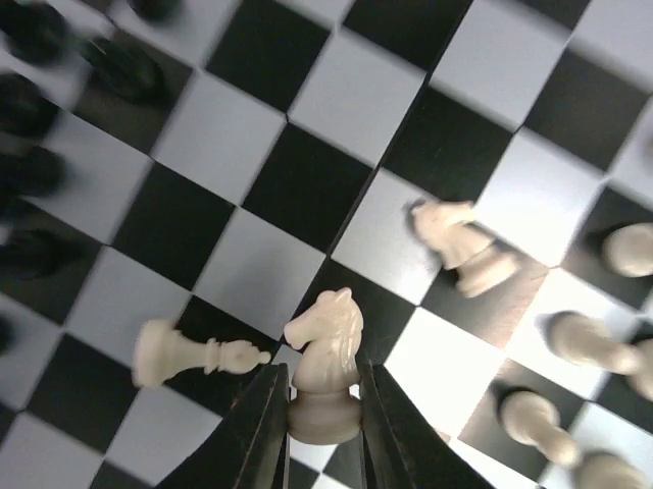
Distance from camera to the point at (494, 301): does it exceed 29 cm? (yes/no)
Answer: No.
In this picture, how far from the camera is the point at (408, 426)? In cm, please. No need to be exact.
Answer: 6
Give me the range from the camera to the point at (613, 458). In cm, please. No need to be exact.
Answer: 13
